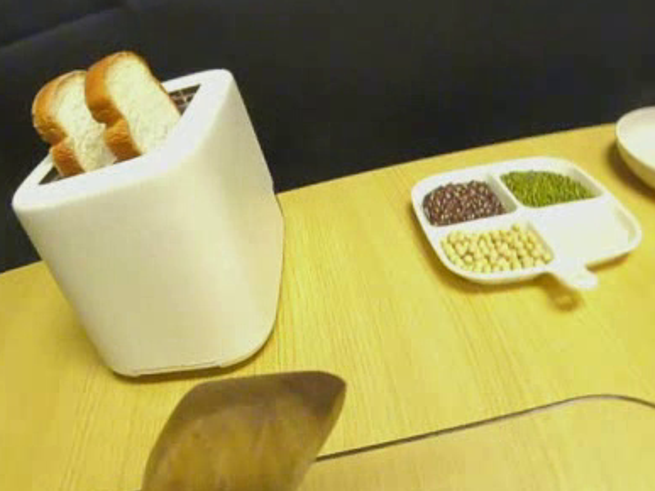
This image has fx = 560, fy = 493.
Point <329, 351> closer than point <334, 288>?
yes
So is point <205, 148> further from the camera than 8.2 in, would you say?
yes
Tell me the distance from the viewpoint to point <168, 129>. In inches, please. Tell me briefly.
In camera coordinates, point <168, 129> has a depth of 12.6 in.
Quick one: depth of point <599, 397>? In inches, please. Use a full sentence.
As far as I can tell, point <599, 397> is 10.4 in from the camera.
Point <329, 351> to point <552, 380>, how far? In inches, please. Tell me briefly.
Point <329, 351> and point <552, 380> sit about 5.6 in from each other.
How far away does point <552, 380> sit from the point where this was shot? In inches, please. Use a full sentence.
From the viewpoint of this photo, point <552, 380> is 11.1 in away.
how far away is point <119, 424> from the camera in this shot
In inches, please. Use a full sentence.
In this image, the depth of point <119, 424> is roughly 12.2 in.
